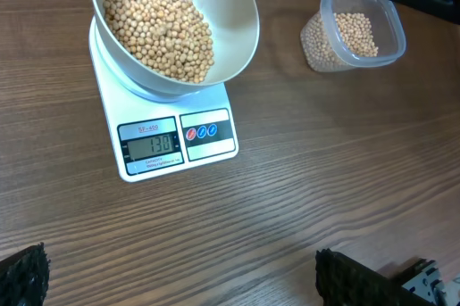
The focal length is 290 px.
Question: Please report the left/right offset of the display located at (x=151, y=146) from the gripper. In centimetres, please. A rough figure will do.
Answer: 4 cm to the left, more or less.

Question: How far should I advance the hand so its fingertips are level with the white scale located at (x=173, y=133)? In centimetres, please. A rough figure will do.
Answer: Estimated 24 cm.

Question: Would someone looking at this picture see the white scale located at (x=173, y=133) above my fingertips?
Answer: Yes.

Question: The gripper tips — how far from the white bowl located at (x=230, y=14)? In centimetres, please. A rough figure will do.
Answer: 30 cm in a straight line.

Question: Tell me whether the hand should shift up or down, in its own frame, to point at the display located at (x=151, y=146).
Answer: To aim directly at the display located at (x=151, y=146), the end effector must shift, in its own frame, down.

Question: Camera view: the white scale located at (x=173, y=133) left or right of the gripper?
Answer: Left, I think.

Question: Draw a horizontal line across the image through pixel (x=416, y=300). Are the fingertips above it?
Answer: Yes.

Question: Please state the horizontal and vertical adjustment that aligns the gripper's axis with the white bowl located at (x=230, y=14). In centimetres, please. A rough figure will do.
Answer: The sideways and vertical offset from the gripper's axis to the white bowl located at (x=230, y=14) is 5 cm to the right and 8 cm up.

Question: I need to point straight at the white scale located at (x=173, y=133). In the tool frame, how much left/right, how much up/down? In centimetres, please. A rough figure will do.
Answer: The gripper should go 2 cm to the left and 4 cm down.

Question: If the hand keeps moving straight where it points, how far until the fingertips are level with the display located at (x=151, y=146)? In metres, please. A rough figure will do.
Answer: 0.22 m more.

